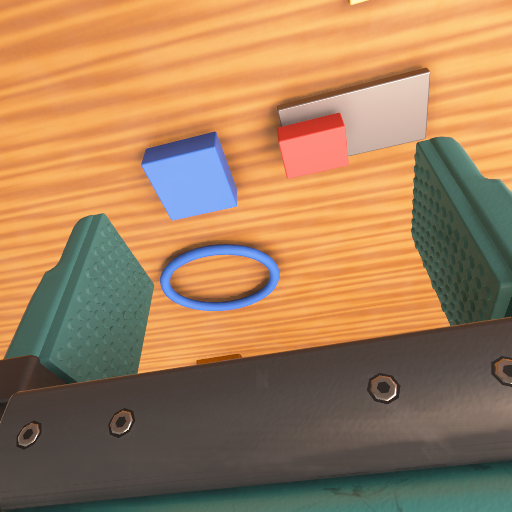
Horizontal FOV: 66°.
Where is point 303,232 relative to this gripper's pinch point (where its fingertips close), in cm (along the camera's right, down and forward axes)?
(6.8, -2.4, 45.6)

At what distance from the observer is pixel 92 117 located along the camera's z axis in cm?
44.7

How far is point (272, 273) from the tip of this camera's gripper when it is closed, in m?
0.491

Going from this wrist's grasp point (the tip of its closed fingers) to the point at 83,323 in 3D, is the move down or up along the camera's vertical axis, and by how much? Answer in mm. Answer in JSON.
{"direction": "down", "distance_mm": 28}

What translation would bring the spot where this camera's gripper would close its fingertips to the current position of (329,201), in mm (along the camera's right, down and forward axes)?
(99, -65, 415)

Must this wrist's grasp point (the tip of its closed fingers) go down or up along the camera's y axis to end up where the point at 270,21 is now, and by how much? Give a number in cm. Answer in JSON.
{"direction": "up", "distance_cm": 21.5}

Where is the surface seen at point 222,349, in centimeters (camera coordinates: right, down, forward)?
(-7.0, 19.6, 82.7)

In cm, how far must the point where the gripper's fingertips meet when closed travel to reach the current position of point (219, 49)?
33.4

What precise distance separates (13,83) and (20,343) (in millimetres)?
430

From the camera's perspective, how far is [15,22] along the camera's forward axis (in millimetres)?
375

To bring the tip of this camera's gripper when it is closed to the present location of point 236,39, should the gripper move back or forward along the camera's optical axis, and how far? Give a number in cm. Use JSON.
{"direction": "forward", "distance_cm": 26.1}

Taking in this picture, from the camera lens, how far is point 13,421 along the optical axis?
72 mm

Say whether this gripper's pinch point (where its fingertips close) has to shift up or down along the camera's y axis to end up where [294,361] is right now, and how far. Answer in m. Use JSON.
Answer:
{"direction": "down", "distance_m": 0.028}

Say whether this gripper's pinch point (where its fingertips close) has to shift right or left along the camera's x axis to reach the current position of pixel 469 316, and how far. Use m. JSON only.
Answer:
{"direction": "right", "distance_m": 0.047}

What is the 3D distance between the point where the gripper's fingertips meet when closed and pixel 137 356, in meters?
0.060

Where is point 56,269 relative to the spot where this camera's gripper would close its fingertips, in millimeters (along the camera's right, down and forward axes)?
(-58, 14, -21)

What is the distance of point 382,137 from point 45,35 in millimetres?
366

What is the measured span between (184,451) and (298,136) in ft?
1.267

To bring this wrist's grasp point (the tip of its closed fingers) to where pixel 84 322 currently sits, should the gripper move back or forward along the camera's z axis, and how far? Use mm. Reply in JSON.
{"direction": "back", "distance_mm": 26}

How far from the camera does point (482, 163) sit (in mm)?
507
